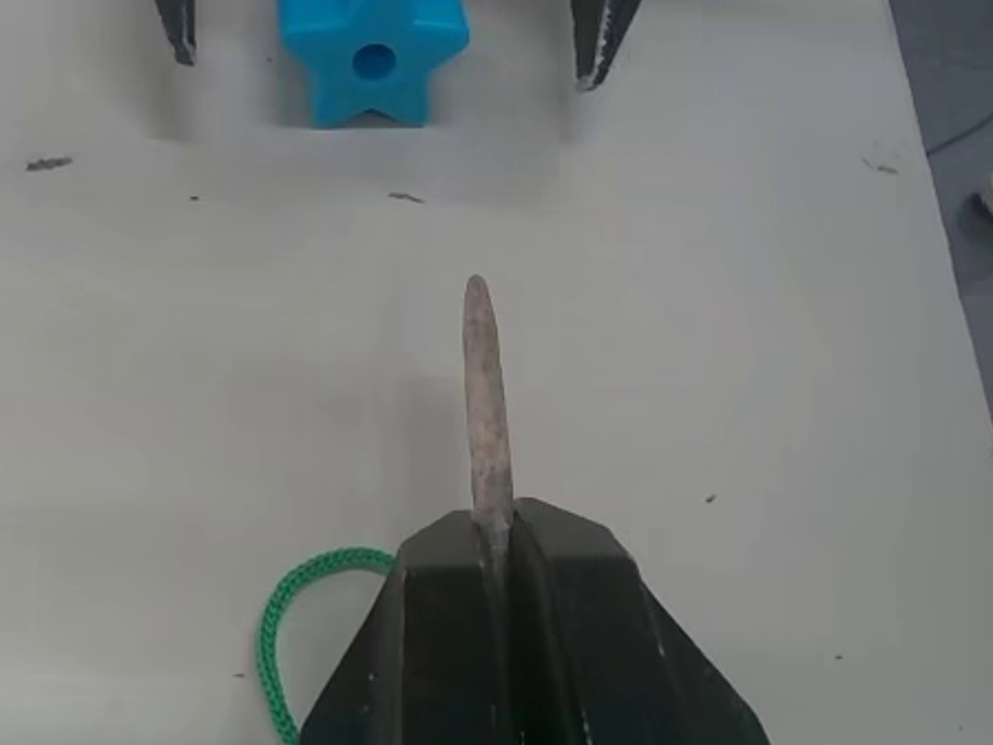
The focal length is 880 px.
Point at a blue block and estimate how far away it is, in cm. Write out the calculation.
Pixel: (370, 16)
Edges: (279, 26), (465, 26)
Apparent span = 465 − 279 = 186 px
Physical span ≈ 3.0 cm
Distance = focal length × physical span ÷ apparent span = 880 × 3.0 ÷ 186 = 14.2 cm
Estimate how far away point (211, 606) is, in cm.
10.9
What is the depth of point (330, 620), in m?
0.111
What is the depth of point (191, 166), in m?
0.144
